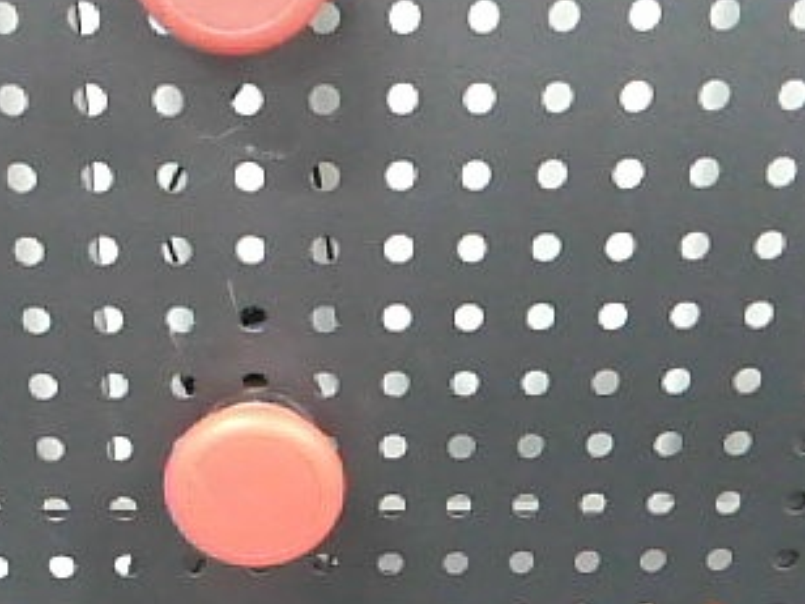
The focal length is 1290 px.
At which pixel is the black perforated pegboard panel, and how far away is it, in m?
(712, 281), 0.279 m
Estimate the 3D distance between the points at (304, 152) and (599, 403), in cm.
8.7
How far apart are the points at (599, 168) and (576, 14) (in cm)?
3.1
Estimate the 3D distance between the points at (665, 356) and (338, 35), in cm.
10.0
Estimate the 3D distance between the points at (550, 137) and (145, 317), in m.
0.09
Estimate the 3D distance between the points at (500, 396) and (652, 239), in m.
0.05
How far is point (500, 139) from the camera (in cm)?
26.5
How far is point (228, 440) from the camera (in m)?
0.27
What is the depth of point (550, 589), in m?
0.31
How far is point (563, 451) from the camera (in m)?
0.29
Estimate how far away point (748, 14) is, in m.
0.26
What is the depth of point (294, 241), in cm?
27.4
